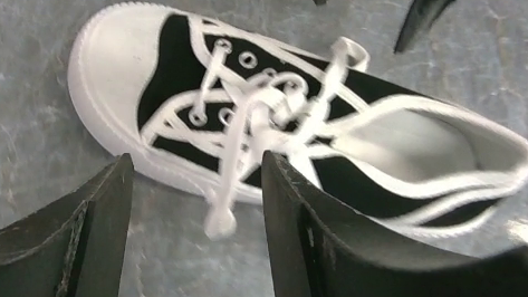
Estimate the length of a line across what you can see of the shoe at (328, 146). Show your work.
Real span: about 22.5 cm
Edges: (72, 101), (526, 181)
Span in the image = sqrt((526 - 72)^2 + (181 - 101)^2) = 461 px
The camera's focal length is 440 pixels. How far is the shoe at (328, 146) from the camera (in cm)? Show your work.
Distance from the camera = focal length * real span / span in the image = 440 * 22.5 / 461 = 21.5 cm
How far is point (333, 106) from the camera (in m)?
0.215
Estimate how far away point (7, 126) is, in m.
0.265
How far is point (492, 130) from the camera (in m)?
0.199
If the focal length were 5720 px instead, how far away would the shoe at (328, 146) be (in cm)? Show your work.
Distance from the camera = focal length * real span / span in the image = 5720 * 22.5 / 461 = 279.2 cm
